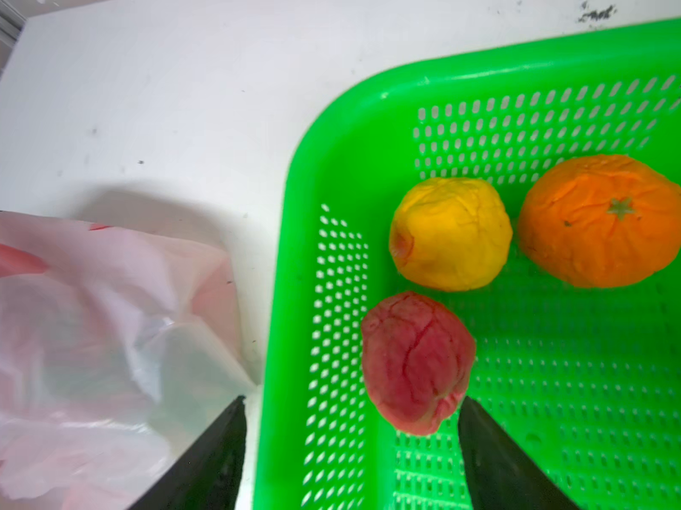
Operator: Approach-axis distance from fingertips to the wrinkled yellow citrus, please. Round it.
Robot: 8 cm.
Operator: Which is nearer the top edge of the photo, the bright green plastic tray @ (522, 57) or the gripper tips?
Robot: The bright green plastic tray @ (522, 57).
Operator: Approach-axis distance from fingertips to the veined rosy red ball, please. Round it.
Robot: 4 cm.
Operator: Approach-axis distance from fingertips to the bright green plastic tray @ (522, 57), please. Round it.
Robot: 10 cm.
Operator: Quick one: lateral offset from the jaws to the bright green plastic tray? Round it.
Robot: 8 cm right.
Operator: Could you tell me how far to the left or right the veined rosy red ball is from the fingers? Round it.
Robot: 3 cm right.
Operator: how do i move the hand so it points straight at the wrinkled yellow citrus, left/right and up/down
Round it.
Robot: 5 cm right / 3 cm up.
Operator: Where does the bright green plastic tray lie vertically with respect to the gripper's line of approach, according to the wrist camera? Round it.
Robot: 10 cm up.
